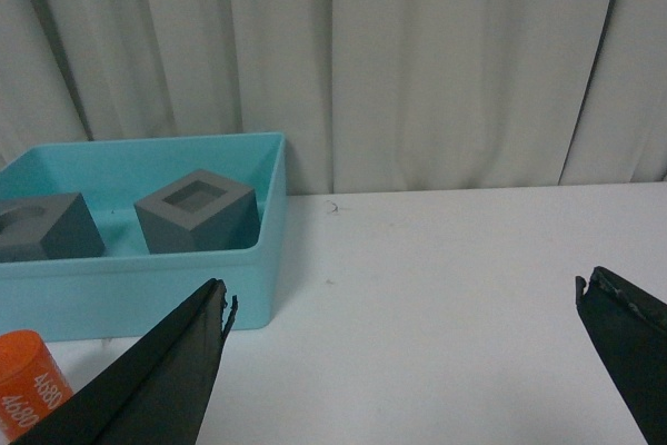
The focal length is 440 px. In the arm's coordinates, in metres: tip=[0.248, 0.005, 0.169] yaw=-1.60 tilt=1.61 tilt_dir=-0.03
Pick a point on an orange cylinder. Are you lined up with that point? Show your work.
Orange cylinder: at (27, 378)
Spot straight below the gripper: below the picture
Error right in the picture ≈ -0.237 m
Error up in the picture ≈ 0.126 m
Picture right, in the arm's axes = (cos(yaw), sin(yaw)) = (cos(-1.60), sin(-1.60)) = (-0.029, -1.000)
Picture up, in the arm's axes = (-sin(yaw), cos(yaw)) = (1.000, -0.029)
Move = error right × picture right + error up × picture up = -0.237 × (-0.029, -1.000) + 0.126 × (1.000, -0.029) = (0.133, 0.233) m
New position = tip + move = (0.248, 0.005) + (0.133, 0.233) = (0.381, 0.238) m
Distance to move = √(0.133² + 0.233²) = 0.268 m
Lined up (within 0.02 m)? 0.268 ≥ 0.02, so no
